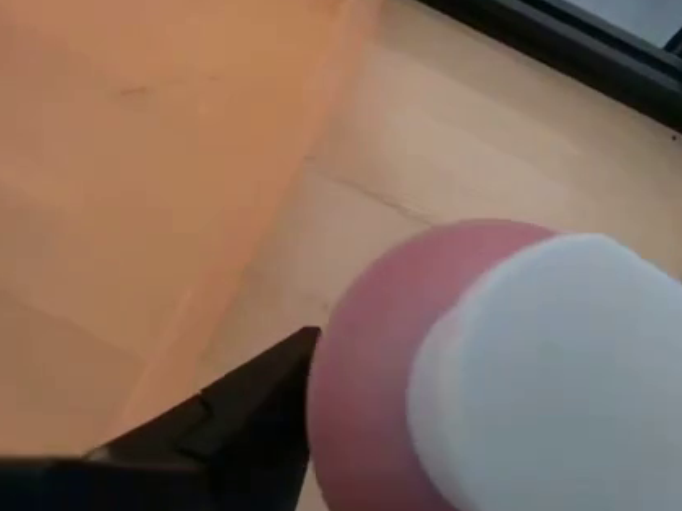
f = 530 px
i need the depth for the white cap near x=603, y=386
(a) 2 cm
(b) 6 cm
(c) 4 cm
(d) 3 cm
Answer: c
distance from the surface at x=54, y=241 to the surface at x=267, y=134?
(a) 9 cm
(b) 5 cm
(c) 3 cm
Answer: a
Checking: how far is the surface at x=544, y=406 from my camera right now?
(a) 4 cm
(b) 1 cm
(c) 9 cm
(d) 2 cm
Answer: a
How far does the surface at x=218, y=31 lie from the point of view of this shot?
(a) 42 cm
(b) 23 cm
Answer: b
